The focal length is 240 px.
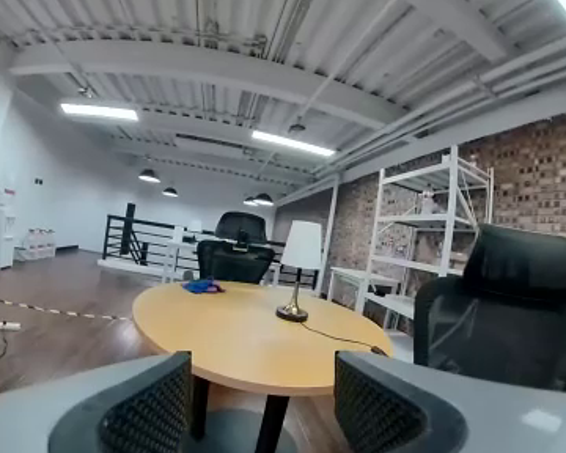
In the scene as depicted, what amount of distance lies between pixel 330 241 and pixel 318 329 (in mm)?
4117

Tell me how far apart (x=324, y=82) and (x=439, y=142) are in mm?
1546

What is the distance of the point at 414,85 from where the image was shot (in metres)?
2.34

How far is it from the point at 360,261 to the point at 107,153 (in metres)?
5.85

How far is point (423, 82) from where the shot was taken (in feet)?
7.33

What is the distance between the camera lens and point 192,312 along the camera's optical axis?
0.73m

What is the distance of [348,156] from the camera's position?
3.91 meters

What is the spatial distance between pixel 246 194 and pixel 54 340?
183.81 inches

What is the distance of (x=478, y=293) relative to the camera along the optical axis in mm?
434

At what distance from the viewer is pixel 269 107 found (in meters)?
3.37

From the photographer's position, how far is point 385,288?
2.76 metres

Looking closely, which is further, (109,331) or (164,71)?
(164,71)

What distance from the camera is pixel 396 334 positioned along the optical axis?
7.815ft

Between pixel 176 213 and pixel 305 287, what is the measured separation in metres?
3.29

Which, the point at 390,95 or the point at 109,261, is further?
the point at 109,261

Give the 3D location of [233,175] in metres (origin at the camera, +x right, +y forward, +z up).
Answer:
(-1.119, 5.292, 1.182)

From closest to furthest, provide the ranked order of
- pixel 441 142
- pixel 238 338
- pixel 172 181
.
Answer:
pixel 238 338
pixel 441 142
pixel 172 181

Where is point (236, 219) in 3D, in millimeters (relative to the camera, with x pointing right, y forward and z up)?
(-277, 1398, 44)

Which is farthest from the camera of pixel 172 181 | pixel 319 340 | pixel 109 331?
pixel 172 181

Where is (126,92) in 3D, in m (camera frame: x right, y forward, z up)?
(-2.371, 2.976, 2.142)

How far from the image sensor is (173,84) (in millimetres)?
2848

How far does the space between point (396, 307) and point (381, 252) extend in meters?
1.34
